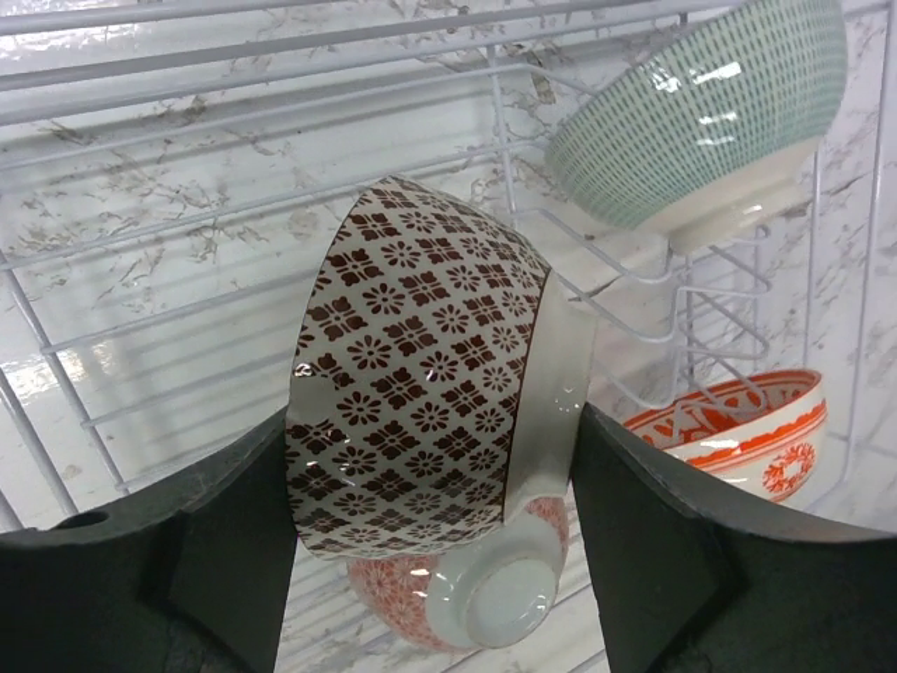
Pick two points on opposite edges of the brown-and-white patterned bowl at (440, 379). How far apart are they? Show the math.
Real size ≈ 7.2 cm
Opposite edges: (295, 354), (578, 410)
Apparent size = √((578 - 295)² + (410 - 354)²) = 288 px
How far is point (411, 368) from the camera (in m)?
0.119
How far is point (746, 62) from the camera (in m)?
0.163
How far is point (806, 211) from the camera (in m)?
0.378
